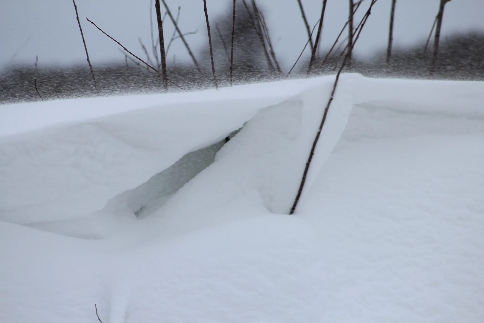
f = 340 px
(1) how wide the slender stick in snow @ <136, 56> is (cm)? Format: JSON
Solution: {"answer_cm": 0.5}
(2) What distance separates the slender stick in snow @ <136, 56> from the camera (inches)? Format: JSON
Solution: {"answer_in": 48.0}
